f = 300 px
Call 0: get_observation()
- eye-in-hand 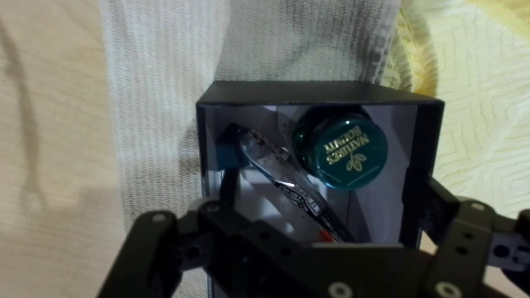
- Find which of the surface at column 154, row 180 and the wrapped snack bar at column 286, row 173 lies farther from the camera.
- In terms of distance to the camera, between the surface at column 154, row 180 and the wrapped snack bar at column 286, row 173 the larger belongs to the surface at column 154, row 180.
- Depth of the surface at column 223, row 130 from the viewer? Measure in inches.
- The distance from the camera to the surface at column 223, row 130 is 9.4 in.
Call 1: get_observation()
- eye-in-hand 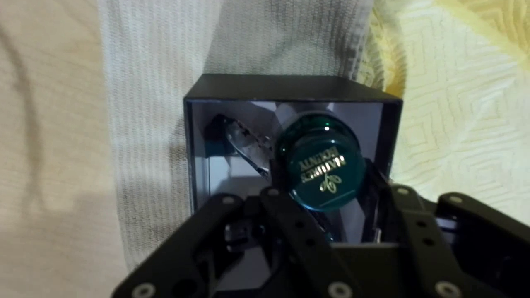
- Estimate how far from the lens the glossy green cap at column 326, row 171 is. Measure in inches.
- Relative to the camera, the glossy green cap at column 326, row 171 sits at a depth of 5.8 in.
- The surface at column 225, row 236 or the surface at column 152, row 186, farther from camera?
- Of the surface at column 225, row 236 and the surface at column 152, row 186, the one farther from the camera is the surface at column 152, row 186.
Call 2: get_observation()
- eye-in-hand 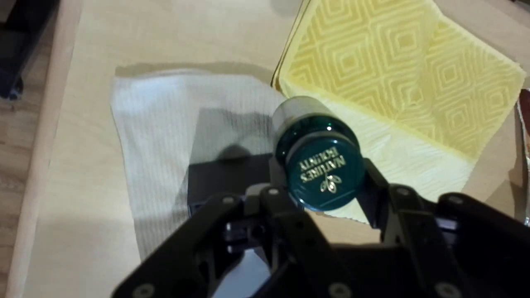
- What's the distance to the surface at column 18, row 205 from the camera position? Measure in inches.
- The camera sees the surface at column 18, row 205 at a depth of 42.2 in.
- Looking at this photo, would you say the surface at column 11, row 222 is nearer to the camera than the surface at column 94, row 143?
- no
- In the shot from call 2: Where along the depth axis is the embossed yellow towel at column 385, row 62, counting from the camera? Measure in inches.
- The distance from the camera to the embossed yellow towel at column 385, row 62 comes out to 16.6 in.
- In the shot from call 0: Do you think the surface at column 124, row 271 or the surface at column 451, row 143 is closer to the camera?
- Of the surface at column 124, row 271 and the surface at column 451, row 143, the camera is closer to the surface at column 124, row 271.
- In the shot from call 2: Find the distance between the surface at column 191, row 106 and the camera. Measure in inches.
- The range from the camera to the surface at column 191, row 106 is 14.9 in.
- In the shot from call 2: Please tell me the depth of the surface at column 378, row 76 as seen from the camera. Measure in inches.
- Relative to the camera, the surface at column 378, row 76 sits at a depth of 16.9 in.
